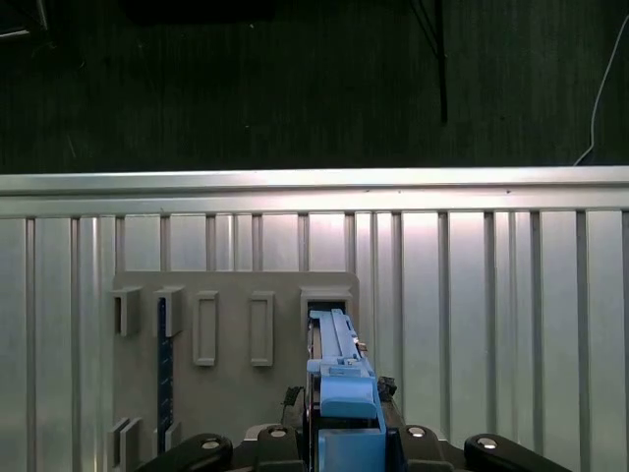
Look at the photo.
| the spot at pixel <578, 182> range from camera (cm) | 33.0 |
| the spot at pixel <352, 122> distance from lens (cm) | 116.1 |
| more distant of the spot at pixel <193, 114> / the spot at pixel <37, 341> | spot at pixel <193, 114> |
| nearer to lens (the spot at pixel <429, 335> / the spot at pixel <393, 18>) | spot at pixel <429, 335> |
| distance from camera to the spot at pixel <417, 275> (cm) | 33.2 |
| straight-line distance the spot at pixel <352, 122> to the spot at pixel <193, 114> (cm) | 47.9 |
